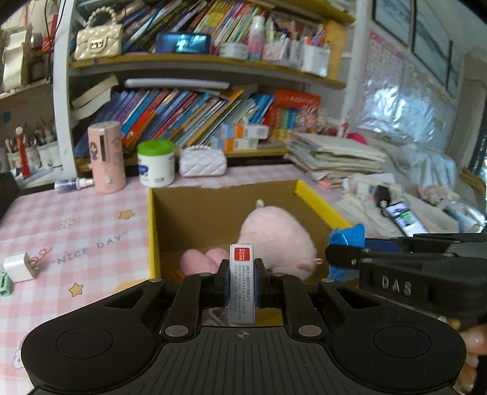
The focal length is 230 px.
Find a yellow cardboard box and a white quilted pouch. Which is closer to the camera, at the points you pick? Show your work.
Yellow cardboard box: at (152, 231), depth ≈ 22.6 cm
White quilted pouch: at (202, 161), depth ≈ 58.5 cm
Compare the depths: 22.6 < 58.5
Closer to the camera: yellow cardboard box
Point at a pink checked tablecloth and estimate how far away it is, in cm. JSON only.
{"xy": [76, 231], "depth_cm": 36.3}
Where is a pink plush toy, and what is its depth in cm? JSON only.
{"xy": [274, 240], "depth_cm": 27.6}
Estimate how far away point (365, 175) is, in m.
0.626
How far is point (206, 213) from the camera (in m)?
0.345
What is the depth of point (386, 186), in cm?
58.8
